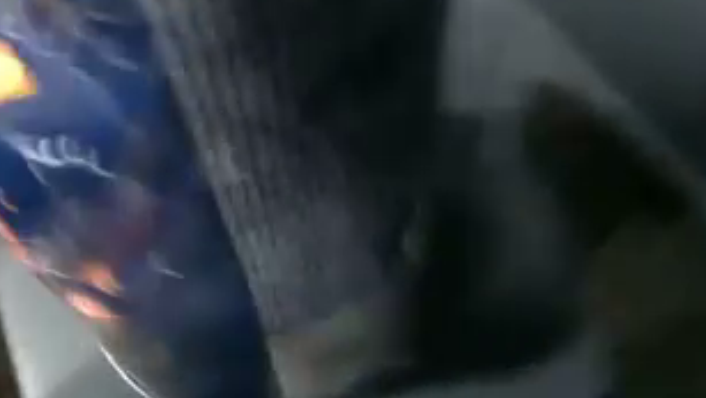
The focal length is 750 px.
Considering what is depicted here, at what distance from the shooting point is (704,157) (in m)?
0.183

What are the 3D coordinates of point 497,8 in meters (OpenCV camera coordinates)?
(0.037, -0.051, 0.205)

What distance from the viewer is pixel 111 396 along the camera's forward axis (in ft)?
0.501

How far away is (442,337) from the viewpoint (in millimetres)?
161

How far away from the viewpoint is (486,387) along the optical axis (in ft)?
0.513

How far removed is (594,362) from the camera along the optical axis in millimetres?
160

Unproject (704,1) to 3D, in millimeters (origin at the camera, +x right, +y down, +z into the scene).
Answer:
(88, -51, 205)

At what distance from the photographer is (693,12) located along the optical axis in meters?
0.203

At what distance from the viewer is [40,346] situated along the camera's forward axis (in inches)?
6.04

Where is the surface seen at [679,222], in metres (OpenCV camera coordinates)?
(0.039, 0.002, 0.102)

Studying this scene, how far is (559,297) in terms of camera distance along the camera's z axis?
166 mm

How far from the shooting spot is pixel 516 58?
0.196 meters
